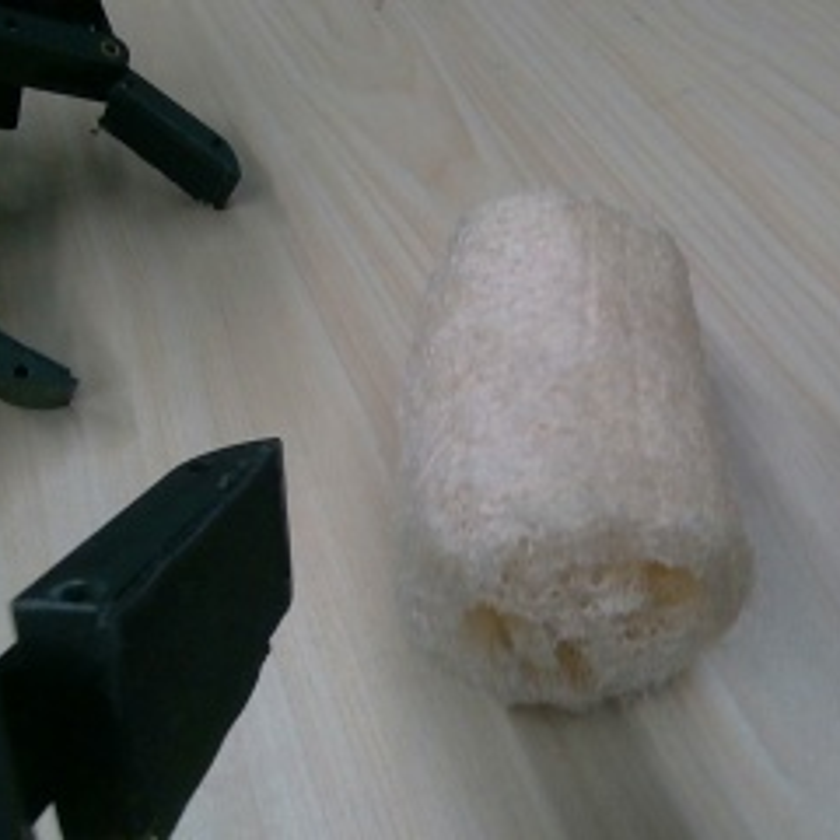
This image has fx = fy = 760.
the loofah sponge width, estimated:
6 centimetres
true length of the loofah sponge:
10 centimetres
